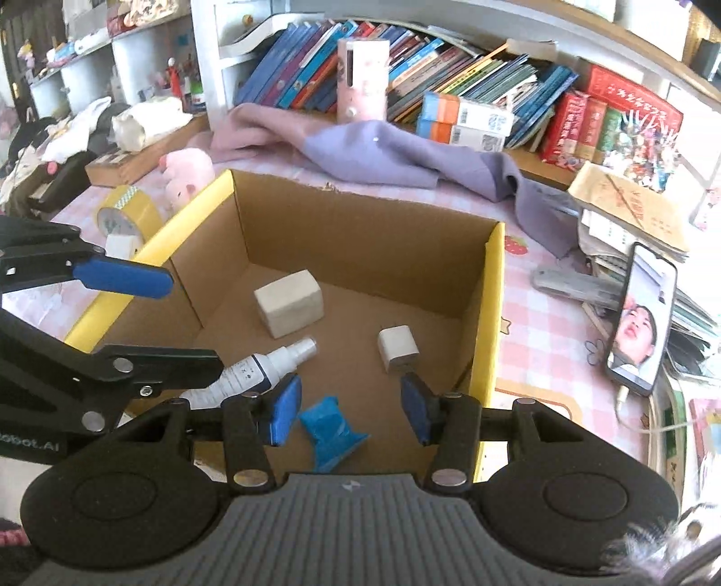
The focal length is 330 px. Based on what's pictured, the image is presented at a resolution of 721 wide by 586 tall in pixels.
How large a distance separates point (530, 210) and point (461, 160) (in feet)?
0.402

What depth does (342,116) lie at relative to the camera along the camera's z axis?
1.657ft

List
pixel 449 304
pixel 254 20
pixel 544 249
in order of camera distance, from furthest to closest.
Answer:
1. pixel 254 20
2. pixel 544 249
3. pixel 449 304

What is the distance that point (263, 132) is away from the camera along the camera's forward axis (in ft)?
1.606

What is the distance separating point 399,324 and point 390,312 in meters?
0.016

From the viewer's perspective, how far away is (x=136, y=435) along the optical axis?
67 millimetres

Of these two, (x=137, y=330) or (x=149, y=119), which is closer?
(x=137, y=330)

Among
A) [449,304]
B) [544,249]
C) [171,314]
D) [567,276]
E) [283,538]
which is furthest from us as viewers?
[544,249]

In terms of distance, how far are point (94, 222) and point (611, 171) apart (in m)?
0.826

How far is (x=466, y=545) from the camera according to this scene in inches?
1.49

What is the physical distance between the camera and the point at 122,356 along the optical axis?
96mm

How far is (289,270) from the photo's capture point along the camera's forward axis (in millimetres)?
346

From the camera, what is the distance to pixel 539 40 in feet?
1.365

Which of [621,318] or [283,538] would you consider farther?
[621,318]

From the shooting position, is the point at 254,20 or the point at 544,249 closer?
the point at 544,249

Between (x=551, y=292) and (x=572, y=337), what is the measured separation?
6.2cm

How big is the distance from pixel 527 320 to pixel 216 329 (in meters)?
0.311

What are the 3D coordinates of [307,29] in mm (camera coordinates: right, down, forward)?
(-76, -498, 471)

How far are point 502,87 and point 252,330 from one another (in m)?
0.525

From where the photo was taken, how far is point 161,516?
41 mm

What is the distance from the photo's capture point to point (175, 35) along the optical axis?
0.699 meters

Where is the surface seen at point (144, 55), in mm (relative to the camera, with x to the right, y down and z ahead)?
(-595, -713, 648)

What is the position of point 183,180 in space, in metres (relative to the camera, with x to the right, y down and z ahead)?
(-0.220, -0.159, 0.392)
